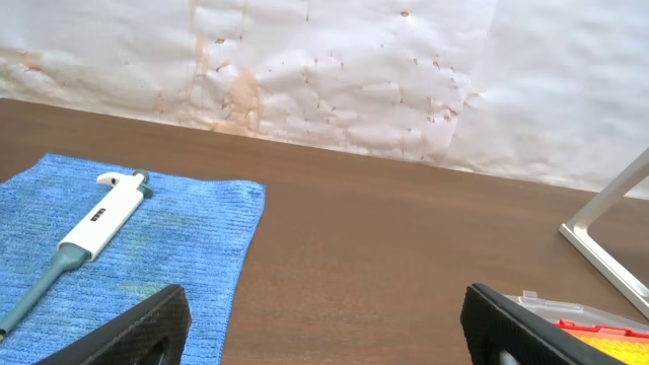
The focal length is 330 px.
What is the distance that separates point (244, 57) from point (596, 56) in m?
0.597

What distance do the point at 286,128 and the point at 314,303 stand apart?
369mm

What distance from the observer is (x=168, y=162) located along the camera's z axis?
47.9 centimetres

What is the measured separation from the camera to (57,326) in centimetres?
24.2

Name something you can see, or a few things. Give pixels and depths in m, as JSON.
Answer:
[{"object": "pipette", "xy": [96, 225], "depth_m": 0.314}, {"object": "cloth", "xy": [194, 243], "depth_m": 0.342}, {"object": "pale papered wall", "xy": [406, 71], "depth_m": 0.559}]

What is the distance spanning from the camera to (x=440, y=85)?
570 millimetres

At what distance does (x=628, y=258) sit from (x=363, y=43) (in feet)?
1.660

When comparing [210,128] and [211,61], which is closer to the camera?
[211,61]

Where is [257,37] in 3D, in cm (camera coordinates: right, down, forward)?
(-9.8, -23.8, 53.3)

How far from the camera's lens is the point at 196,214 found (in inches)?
15.05

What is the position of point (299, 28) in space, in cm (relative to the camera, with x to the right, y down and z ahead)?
(-2.9, -24.9, 52.8)

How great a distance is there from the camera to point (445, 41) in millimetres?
539

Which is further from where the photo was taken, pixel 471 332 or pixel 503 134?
pixel 503 134

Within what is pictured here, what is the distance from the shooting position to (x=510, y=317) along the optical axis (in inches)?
2.82

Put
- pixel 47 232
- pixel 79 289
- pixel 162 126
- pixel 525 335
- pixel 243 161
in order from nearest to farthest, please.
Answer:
pixel 525 335, pixel 79 289, pixel 47 232, pixel 243 161, pixel 162 126

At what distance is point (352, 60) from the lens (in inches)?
21.67

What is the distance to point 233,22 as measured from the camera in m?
0.523

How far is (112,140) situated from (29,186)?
0.151 metres
